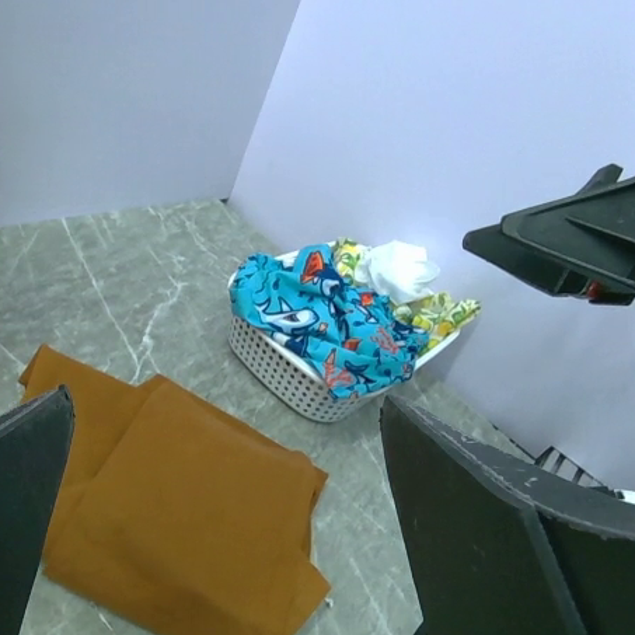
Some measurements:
Q: In image terms, is the brown cloth at pixel [182, 519] left of the end effector?
A) Yes
B) No
A: A) Yes
Q: Along the approach axis, how far is the brown cloth at pixel [182, 519] ahead of the jaws?
A) 14.4 centimeters
B) 9.2 centimeters
A: B) 9.2 centimeters
